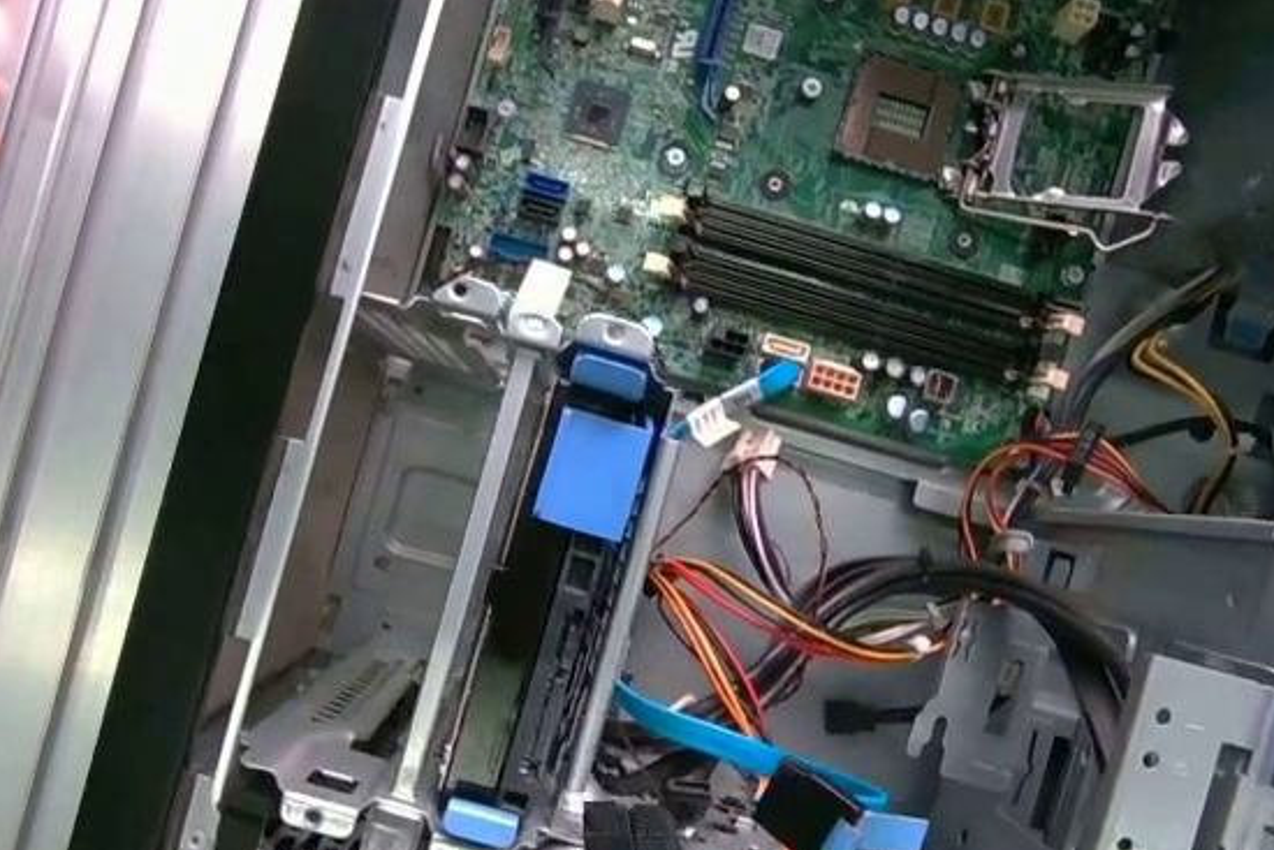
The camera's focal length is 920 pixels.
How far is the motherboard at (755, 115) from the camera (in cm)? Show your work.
Actual size ≈ 22.1 cm
Opposite edges: (485, 45), (1068, 196)
Size in pixels = √((1068 − 485)² + (196 − 45)²) = 602 px
Distance from the camera = focal length × actual size / size in pixels = 920 × 22.1 / 602 = 33.8 cm
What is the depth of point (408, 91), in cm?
19.5
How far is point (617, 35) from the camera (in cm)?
34.3
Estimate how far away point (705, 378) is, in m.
0.35
